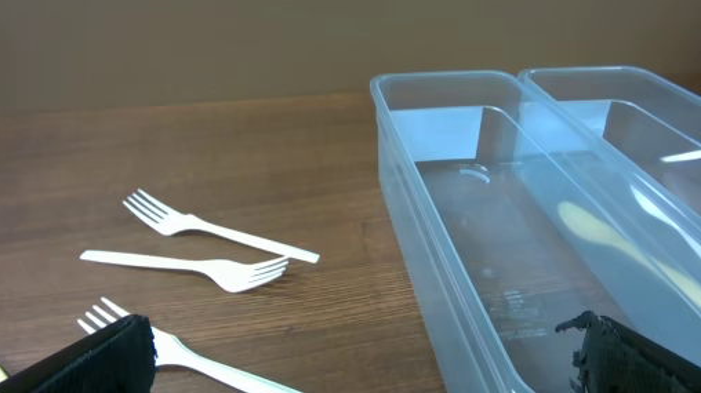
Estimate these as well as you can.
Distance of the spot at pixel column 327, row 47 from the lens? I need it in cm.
57 cm
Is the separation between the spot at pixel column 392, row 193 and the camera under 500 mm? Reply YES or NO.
YES
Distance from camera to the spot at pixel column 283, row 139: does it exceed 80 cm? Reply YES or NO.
NO
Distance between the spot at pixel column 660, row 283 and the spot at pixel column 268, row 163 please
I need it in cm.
34 cm
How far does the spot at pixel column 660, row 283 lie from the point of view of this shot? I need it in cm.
27 cm
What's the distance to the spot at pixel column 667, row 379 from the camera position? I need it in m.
0.07 m
